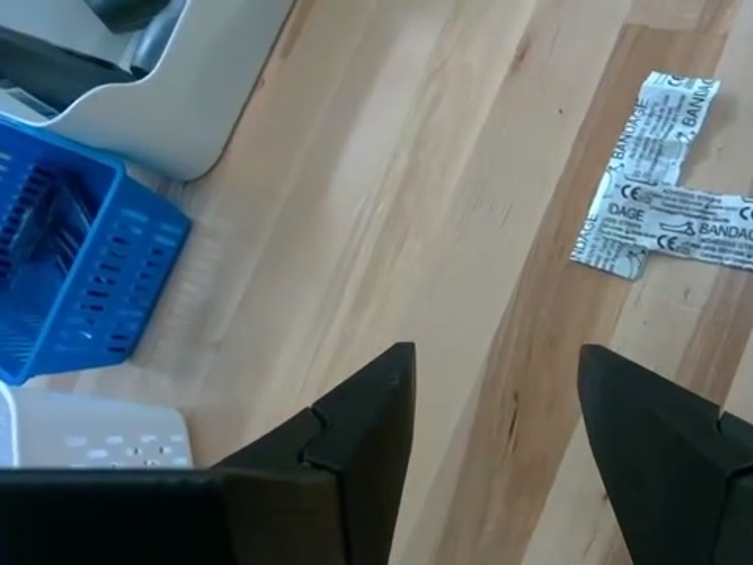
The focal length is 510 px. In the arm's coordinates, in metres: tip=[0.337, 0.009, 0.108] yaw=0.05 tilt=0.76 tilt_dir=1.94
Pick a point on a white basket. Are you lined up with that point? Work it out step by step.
White basket: at (14, 426)
Where the gripper would land, going straight down: (551, 421)
Gap right in the picture ≈ -0.176 m
Gap up in the picture ≈ -0.004 m
Picture right, in the arm's axes = (cos(yaw), sin(yaw)) = (cos(0.05), sin(0.05)) = (0.999, 0.050)
Picture up, in the arm's axes = (-sin(yaw), cos(yaw)) = (-0.050, 0.999)
Move = gap right * picture right + gap up * picture up = -0.176 * (0.999, 0.050) + (-0.004) * (-0.050, 0.999) = (-0.176, -0.013) m
Goal = tip + move = (0.337, 0.009) + (-0.176, -0.013) = (0.161, -0.004) m
Distance to move = sqrt((-0.176)^2 + (-0.013)^2) = 0.176 m
Lined up (within 0.02 m)? 0.176 >= 0.02, so no
